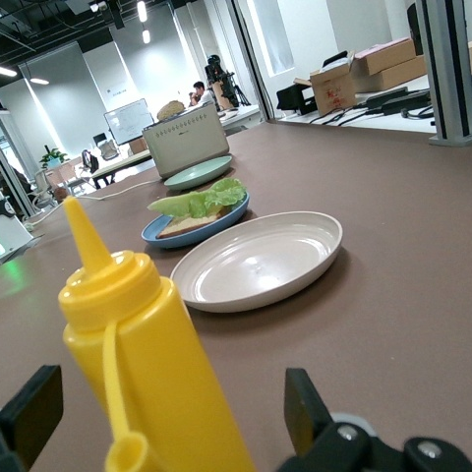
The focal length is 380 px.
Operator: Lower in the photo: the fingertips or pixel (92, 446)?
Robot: pixel (92, 446)
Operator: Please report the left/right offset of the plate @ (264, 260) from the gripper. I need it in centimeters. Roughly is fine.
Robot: right: 9 cm
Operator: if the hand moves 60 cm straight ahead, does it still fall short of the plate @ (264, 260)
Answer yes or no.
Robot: no
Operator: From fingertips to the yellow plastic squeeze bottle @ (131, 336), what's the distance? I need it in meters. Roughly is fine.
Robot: 0.05 m
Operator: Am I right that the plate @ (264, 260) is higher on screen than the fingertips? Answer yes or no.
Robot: yes
